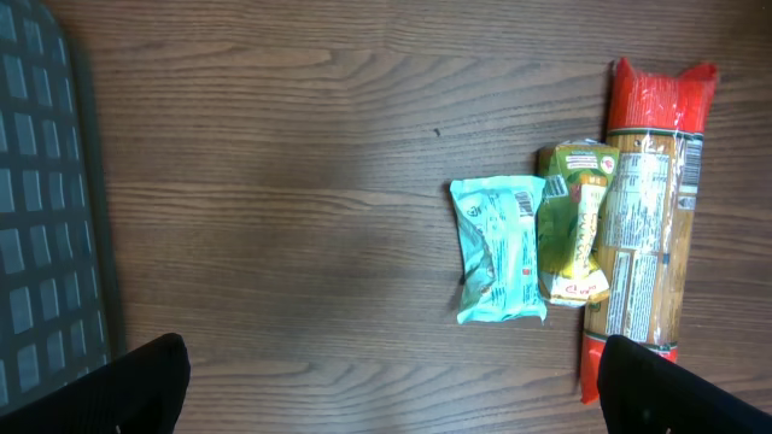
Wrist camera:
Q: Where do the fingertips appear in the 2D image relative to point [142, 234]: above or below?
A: below
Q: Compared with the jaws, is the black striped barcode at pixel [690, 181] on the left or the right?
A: right
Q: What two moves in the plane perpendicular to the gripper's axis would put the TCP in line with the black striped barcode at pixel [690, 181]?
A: right 25 cm; down 4 cm
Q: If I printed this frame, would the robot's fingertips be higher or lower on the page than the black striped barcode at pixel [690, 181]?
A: lower
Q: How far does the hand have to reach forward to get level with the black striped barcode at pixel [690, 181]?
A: ~24 cm
